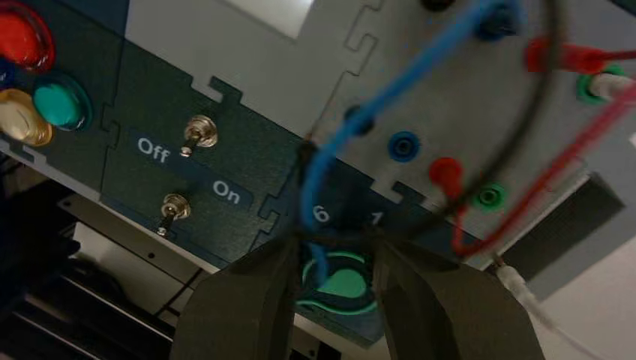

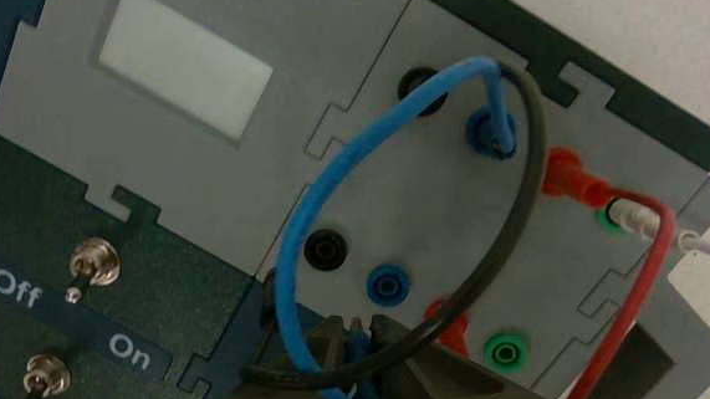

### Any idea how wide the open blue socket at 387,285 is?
around 0.014 m

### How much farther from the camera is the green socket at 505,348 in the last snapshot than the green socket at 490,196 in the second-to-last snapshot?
0.029 m

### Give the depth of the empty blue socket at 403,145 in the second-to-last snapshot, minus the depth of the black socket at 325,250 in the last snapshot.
-0.026 m

